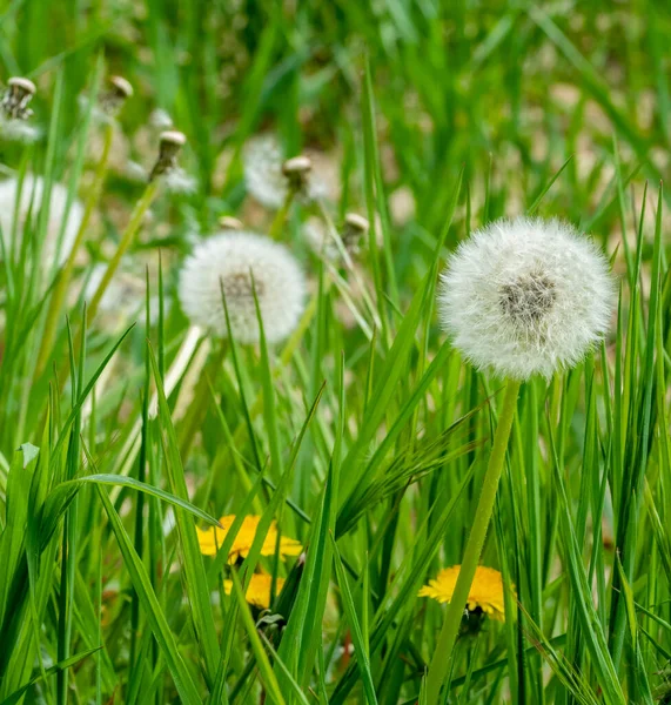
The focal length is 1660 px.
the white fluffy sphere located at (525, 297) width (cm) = 4.7
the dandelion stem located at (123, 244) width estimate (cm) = 0.4
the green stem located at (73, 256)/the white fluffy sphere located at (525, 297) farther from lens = green stem
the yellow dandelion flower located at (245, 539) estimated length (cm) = 3.3
